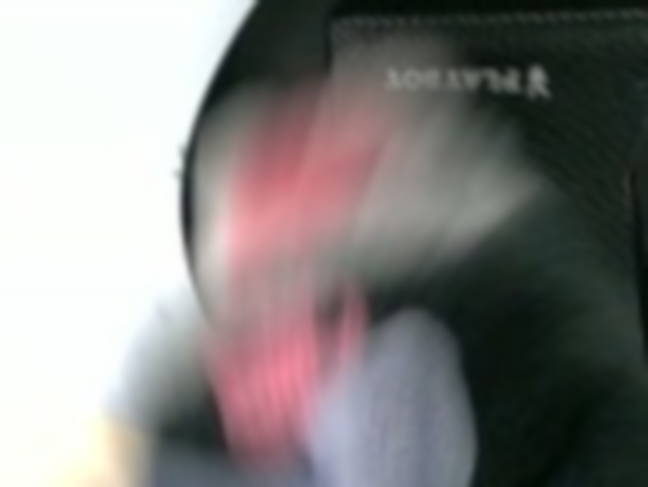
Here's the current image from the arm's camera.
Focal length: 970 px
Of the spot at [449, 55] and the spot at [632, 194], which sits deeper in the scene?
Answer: I think the spot at [449, 55].
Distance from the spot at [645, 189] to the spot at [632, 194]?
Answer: It's about 0.3 inches.
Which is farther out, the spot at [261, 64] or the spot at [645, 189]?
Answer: The spot at [261, 64] lies farther out.
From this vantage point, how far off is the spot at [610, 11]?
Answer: I'd estimate 7.4 inches.
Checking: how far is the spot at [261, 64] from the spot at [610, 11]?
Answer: Estimated: 2.9 inches.
